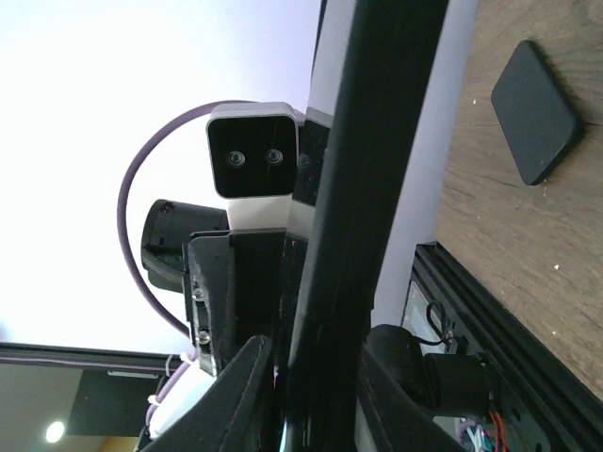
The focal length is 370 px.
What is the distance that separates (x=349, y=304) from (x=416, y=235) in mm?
636

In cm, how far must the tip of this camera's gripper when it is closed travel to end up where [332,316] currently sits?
3.9

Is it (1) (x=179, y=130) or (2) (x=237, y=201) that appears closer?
(2) (x=237, y=201)

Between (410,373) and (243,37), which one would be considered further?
(243,37)

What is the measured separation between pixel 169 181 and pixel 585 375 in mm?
589

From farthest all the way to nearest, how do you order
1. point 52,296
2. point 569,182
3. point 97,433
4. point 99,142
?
1. point 97,433
2. point 52,296
3. point 99,142
4. point 569,182

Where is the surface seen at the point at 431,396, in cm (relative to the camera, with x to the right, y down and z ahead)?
(13.0, 16.9, 35.9)

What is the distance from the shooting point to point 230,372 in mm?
72

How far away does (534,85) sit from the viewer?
1.115 feet

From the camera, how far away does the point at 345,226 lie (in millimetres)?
56

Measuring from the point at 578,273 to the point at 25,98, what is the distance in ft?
2.575

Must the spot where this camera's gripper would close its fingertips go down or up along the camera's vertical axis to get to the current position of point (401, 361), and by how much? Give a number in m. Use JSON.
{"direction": "down", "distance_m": 0.098}

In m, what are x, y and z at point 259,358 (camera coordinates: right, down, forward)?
(-0.009, 0.029, 0.079)

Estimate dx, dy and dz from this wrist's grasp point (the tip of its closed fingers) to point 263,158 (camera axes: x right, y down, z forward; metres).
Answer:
(-0.019, -0.067, 0.084)

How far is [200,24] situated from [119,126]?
0.702 ft

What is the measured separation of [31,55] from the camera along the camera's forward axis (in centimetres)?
58.3

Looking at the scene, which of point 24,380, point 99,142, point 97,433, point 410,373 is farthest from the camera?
point 24,380

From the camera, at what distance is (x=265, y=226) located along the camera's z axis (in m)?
0.195

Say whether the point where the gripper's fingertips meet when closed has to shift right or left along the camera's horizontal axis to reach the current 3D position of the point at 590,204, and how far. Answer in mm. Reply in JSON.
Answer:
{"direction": "right", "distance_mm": 220}

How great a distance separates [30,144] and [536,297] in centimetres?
76.8

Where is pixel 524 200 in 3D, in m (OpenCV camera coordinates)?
(0.220, -0.025, 0.357)

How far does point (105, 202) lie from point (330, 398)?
68.9 centimetres

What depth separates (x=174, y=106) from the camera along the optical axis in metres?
0.600

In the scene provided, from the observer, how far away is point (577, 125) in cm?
28.5

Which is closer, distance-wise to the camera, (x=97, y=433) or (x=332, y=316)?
(x=332, y=316)

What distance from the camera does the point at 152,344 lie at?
744 mm

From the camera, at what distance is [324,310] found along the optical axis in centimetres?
6.1
